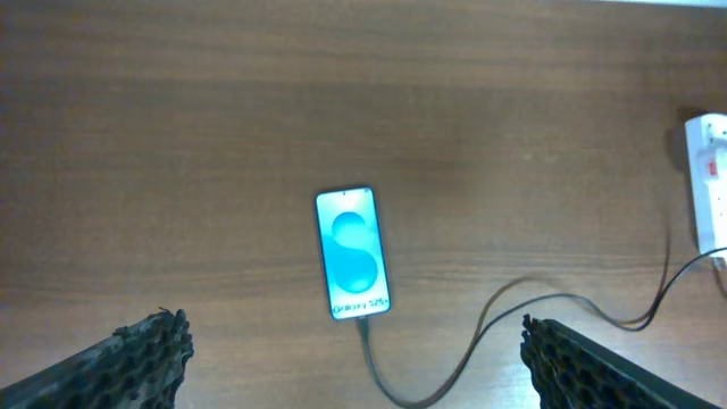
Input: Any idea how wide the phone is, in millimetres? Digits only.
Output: 75
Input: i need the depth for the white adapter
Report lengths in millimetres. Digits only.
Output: 538
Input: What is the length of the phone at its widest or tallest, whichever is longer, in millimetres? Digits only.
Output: 157
